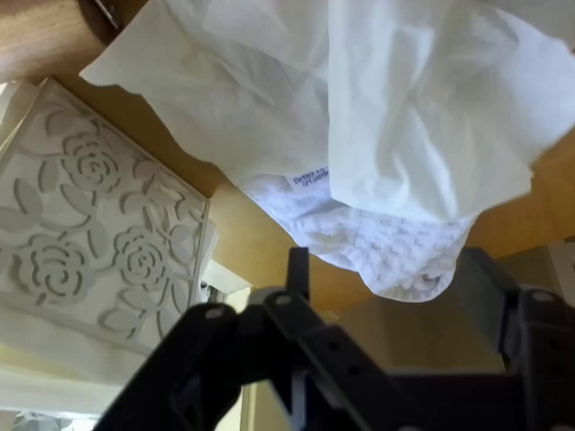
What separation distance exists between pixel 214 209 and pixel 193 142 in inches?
4.65

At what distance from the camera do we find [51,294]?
24.8 centimetres

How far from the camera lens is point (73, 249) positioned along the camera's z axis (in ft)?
0.88

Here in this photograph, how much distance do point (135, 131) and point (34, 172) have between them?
0.09 metres

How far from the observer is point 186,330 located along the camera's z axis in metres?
0.11

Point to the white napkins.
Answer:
(424, 120)

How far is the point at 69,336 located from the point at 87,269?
0.04 meters

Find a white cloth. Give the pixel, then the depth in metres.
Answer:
[403, 258], 0.401 metres

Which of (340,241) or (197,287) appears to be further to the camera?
(340,241)

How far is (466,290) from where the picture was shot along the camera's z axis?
0.16 metres

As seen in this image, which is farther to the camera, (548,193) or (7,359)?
(548,193)

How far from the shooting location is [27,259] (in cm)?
24.4

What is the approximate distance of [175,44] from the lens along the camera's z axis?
10.06 inches

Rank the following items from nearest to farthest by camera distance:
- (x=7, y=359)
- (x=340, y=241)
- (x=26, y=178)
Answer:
1. (x=7, y=359)
2. (x=26, y=178)
3. (x=340, y=241)

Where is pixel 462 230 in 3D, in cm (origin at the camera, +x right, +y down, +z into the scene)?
(14.5, 1.2, 35.8)

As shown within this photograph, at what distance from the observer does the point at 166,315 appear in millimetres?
309

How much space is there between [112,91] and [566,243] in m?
0.86

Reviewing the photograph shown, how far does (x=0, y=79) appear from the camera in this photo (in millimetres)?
252

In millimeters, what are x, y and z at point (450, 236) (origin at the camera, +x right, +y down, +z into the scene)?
(138, 17, 366)
